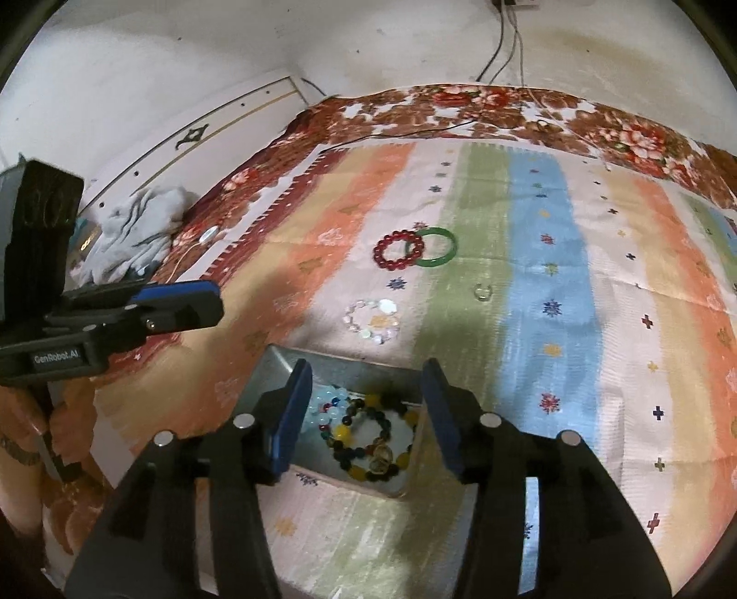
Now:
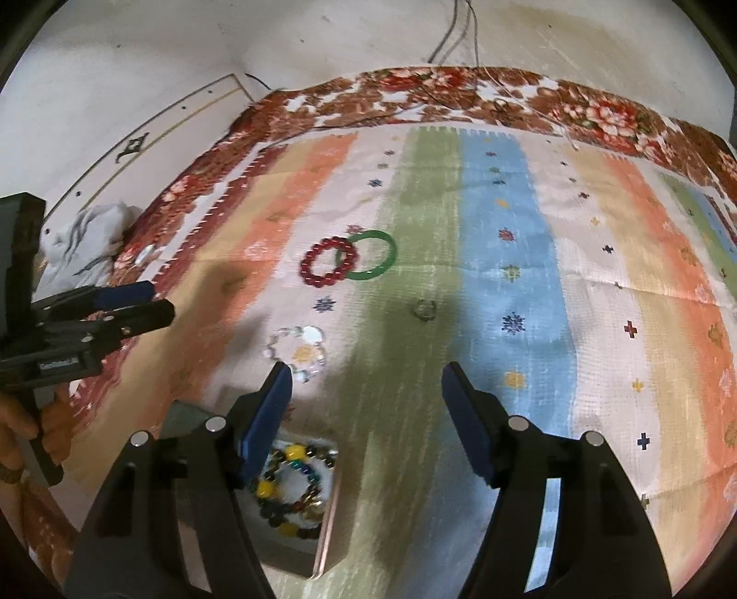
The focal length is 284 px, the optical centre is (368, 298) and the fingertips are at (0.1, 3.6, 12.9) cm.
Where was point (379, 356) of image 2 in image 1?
[444, 326]
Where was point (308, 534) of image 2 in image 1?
[375, 477]
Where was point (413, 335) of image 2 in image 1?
[473, 311]
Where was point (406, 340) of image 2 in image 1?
[466, 315]
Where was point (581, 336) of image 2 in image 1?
[606, 321]
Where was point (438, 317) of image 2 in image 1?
[492, 299]
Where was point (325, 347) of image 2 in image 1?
[399, 317]
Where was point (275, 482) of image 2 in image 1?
[351, 426]
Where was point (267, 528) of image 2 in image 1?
[339, 470]
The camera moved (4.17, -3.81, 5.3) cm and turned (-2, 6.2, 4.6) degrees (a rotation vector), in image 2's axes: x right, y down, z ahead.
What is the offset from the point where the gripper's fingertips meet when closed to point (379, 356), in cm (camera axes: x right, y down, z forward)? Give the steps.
Same point in image 1: (444, 326)
Lens distortion: small
With the camera's turn undone = (444, 326) rotated by (2, -6.2, -4.6) degrees = (413, 311)
Disparity in y = 311 - 356 = -45 px
Pixels from centre = 311 - 298 = 13 px
Depth = (focal length * move down - pixels from centre * move ahead) / disparity = (284 * (-3.81) - 13 * 5.3) / (-45) = (-1082.04 - 68.9) / (-45) = -1150.94 / (-45) = 25.6 cm
Right of the camera = (x - centre x) * depth / focal length = (379 - 368) * 25.6 / 284 = 1.0 cm
Down from the camera = (y - centre y) * depth / focal length = (356 - 298) * 25.6 / 284 = 5.2 cm
Offset = (right, down, depth) - fingertips = (1.0, 5.2, 25.6) - (0.1, 3.6, 12.9) = (0.9, 1.6, 12.7) cm
Would closing now pinch that exact spot? no
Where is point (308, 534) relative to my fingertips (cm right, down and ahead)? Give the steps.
Same point in image 1: (375, 477)
Lens distortion: too large to triangulate
Depth ≈ 15.6 cm
Right of the camera ≈ -4.6 cm
Down from the camera ≈ 18.0 cm
Offset = (right, down, depth) - fingertips = (-4.6, 18.0, 15.6) - (0.1, 3.6, 12.9) = (-4.7, 14.4, 2.7) cm
Would closing now pinch that exact spot? no
